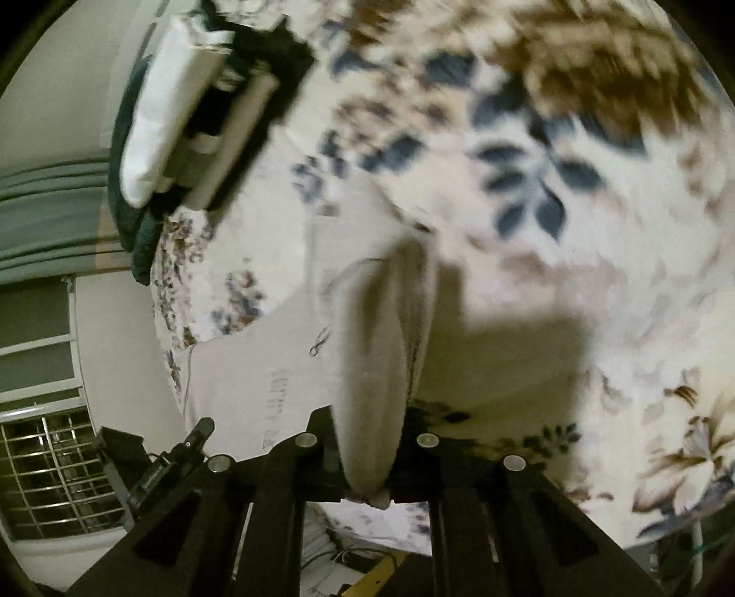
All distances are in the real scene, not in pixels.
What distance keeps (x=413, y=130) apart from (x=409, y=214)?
0.227 feet

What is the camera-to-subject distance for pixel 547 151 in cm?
12.0

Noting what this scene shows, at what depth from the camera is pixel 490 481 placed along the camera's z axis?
0.063 metres

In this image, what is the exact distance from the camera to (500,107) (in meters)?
0.133

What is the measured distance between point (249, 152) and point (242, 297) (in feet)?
0.745

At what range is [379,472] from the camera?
2.89 inches

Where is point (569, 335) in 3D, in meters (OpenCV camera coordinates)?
(0.132, 0.016, 0.144)

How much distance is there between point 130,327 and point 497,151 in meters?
1.634

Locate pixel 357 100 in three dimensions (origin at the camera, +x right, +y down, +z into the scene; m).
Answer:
(-0.005, -0.198, 0.214)

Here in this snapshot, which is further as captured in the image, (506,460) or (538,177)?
(538,177)

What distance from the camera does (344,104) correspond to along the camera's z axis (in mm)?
226

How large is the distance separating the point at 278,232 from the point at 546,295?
29.2 centimetres

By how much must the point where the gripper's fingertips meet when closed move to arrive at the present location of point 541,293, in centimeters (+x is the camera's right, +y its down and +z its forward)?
(10.8, -4.7, 1.8)

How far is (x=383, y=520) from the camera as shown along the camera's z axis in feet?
1.032

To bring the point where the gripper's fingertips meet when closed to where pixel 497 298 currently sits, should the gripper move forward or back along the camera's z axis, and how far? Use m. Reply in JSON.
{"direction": "forward", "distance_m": 0.038}

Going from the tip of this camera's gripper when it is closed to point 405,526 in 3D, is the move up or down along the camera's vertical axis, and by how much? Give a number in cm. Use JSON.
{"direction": "down", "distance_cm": 24.8}

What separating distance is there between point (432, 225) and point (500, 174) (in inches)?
2.38

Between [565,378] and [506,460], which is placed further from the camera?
[565,378]

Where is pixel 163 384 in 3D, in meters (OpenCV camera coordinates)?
(-1.032, 0.386, 1.160)

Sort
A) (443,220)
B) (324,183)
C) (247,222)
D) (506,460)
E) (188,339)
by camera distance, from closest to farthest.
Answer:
1. (506,460)
2. (443,220)
3. (324,183)
4. (247,222)
5. (188,339)

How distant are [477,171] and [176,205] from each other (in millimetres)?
448

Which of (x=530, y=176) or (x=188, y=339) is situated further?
(x=188, y=339)

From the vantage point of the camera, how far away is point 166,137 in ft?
0.774

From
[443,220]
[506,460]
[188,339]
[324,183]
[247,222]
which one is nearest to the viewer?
[506,460]

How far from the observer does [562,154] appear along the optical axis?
0.376ft

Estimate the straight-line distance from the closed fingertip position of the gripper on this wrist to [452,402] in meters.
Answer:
0.117

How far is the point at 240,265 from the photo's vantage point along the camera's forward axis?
405mm
